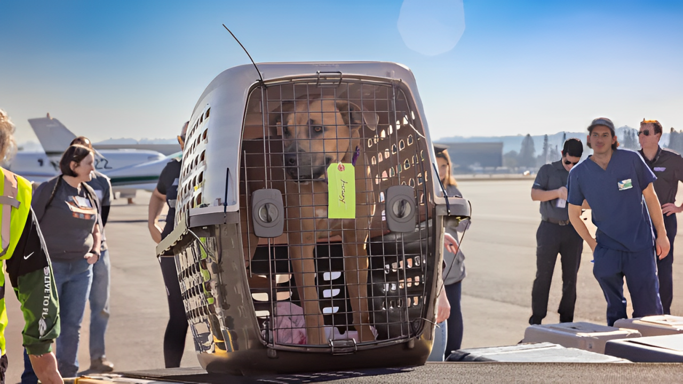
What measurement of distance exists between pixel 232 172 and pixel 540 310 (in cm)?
477

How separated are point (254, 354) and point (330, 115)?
1.08m

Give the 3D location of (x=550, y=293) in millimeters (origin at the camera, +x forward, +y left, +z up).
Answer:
(8336, -2877, -1400)

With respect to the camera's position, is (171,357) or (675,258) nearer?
(171,357)

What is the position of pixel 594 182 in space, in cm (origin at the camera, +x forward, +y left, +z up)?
(476, -199, 7)

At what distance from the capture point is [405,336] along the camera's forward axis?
2.28 metres

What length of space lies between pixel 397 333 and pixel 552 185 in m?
4.10

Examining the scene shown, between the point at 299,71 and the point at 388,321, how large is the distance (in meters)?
1.14

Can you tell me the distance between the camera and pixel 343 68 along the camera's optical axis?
2221 mm

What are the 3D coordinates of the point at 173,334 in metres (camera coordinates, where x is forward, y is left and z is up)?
(4.14, 1.15, -0.97)

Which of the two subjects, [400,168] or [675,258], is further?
[675,258]

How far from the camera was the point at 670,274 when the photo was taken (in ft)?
19.6

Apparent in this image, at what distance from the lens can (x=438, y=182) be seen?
222cm

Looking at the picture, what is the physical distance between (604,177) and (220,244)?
12.1 feet

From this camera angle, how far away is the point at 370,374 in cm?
210

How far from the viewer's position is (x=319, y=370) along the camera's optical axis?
2211 mm

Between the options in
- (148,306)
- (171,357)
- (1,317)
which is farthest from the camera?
(148,306)

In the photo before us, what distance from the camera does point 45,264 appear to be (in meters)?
2.10

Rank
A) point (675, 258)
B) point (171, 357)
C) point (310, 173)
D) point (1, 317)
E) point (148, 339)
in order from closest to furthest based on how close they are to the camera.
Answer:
point (1, 317) → point (310, 173) → point (171, 357) → point (148, 339) → point (675, 258)

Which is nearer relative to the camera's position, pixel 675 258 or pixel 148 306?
pixel 148 306

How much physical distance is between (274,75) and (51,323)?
116 centimetres

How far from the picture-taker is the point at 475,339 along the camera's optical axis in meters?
5.73

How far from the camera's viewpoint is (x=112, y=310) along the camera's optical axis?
7.14m
